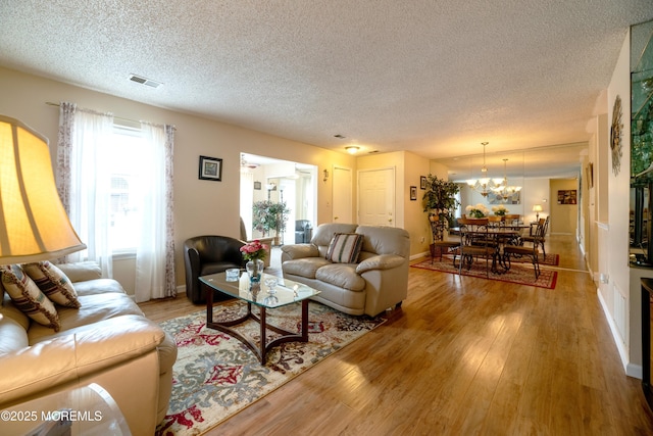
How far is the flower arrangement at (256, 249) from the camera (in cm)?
257.2
